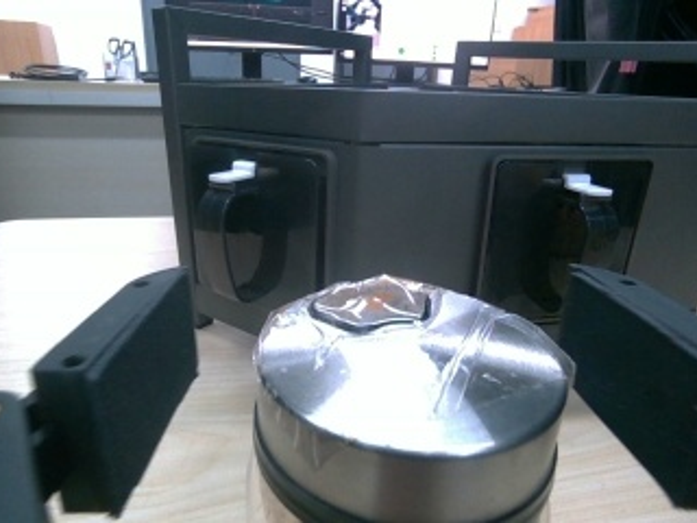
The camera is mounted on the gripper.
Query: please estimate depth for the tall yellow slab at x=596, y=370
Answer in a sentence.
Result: No tall yellow slab in view, so I can't say.
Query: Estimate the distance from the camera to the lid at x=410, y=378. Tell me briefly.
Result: Somewhere near 8.4 centimeters.
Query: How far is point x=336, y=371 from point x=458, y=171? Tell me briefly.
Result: Somewhere around 11.2 centimeters.
